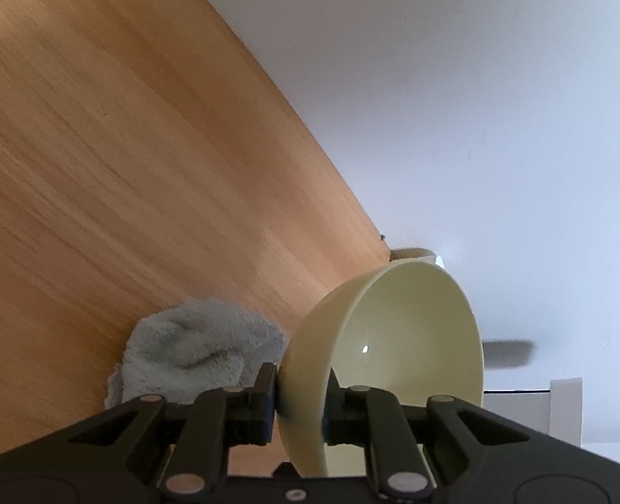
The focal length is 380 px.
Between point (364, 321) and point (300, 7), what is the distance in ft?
0.848

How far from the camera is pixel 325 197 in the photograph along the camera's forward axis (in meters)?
0.394

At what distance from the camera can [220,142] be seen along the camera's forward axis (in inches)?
10.99

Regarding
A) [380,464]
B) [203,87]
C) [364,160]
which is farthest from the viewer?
[364,160]

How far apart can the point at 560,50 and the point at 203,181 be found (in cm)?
30.8

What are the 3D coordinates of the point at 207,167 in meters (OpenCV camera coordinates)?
(-0.075, -0.063, 0.267)

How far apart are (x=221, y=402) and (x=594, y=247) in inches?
19.47

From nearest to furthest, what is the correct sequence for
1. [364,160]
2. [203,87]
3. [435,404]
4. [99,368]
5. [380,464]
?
[380,464]
[435,404]
[99,368]
[203,87]
[364,160]

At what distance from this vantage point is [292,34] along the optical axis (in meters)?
0.295

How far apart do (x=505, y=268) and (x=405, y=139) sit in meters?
0.250

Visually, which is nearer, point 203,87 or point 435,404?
point 435,404

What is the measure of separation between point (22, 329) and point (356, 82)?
0.322m

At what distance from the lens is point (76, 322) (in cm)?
17.5

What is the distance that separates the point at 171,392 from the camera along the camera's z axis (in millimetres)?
210

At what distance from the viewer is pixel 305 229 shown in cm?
36.1

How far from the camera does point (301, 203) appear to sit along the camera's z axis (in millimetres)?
359

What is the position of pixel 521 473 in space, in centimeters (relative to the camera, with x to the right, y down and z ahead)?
(4.0, 4.0, 5.3)

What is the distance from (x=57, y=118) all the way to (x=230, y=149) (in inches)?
5.54

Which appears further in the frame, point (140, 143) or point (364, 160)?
point (364, 160)

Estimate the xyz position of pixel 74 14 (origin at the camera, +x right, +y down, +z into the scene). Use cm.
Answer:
(-14.9, -15.7, 17.3)

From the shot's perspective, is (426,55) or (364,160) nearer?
(426,55)

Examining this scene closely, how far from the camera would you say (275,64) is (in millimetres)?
326

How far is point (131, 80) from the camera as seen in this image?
0.214 meters
